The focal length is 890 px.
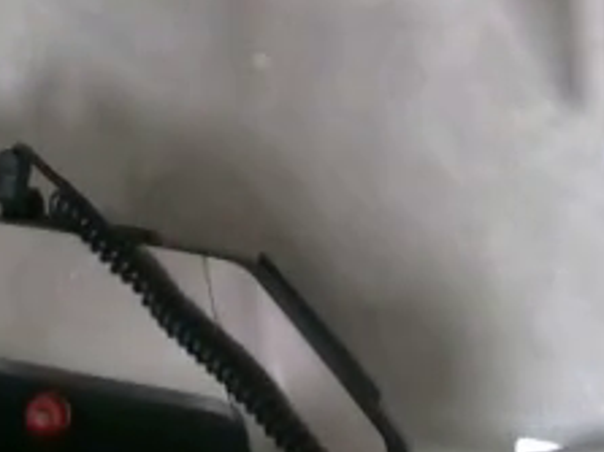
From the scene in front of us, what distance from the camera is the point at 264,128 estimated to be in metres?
0.788

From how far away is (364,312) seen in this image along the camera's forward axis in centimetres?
78.3

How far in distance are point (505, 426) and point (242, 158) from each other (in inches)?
12.48

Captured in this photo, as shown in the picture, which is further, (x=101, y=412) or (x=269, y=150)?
(x=269, y=150)

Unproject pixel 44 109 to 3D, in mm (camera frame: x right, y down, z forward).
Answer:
(-240, -109, 803)

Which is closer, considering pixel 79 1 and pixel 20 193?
pixel 20 193

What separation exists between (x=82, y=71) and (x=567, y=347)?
487mm

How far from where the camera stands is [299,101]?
0.785 m

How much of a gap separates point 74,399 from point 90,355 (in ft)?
0.094

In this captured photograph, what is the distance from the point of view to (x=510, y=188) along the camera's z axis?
2.530 feet

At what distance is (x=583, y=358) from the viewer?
77.0 centimetres

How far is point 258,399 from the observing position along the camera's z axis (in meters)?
0.534

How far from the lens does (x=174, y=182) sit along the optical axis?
794 mm

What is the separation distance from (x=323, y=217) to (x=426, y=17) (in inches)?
7.74

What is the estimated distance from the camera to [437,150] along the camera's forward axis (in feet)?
2.546

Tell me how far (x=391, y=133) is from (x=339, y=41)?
9.3 cm

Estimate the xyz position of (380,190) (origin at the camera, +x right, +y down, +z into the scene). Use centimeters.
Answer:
(6.6, -3.2, 78.0)

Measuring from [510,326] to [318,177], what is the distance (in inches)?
8.03

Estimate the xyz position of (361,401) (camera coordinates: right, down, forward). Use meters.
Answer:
(0.035, 0.106, 0.559)

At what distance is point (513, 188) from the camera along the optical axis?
771 mm
